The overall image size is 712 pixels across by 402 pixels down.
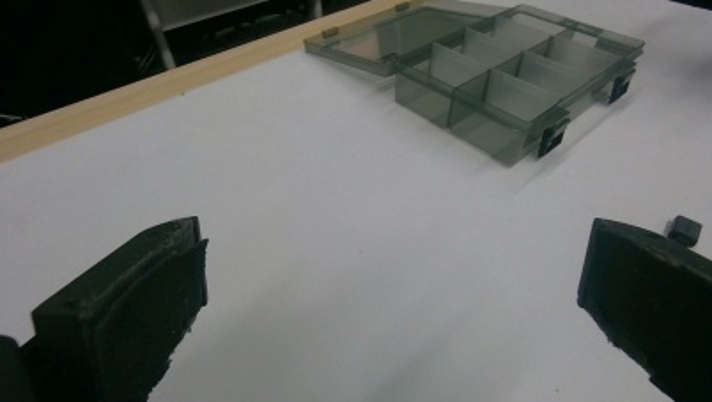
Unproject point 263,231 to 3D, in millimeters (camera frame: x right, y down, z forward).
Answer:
(-61, 20, 255)

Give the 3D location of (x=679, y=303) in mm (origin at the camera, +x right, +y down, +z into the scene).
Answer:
(56, 18, 66)

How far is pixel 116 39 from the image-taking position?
47.13 inches

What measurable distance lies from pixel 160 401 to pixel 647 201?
32.8 centimetres

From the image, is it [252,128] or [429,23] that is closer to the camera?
[252,128]

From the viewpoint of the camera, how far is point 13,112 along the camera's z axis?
1129 millimetres

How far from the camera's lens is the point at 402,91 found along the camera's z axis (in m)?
0.341

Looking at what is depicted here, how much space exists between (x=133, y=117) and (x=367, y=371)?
0.985 ft

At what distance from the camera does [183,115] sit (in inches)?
13.57

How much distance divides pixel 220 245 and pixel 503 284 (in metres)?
0.177

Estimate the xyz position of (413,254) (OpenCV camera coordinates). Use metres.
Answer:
(0.036, 0.033, 0.241)

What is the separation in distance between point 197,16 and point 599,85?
1665mm

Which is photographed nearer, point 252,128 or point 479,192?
point 479,192

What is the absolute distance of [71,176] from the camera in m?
0.293

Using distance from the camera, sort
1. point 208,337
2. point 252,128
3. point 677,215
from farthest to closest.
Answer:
point 252,128
point 677,215
point 208,337

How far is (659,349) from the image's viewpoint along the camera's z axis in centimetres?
7.0

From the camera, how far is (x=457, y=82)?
0.346m

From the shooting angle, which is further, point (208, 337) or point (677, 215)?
point (677, 215)

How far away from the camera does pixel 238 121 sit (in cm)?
33.9

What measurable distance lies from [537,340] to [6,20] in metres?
1.423

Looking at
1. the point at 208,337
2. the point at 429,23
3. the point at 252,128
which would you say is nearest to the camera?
the point at 208,337

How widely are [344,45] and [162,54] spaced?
1375mm

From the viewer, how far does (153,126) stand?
13.15 inches
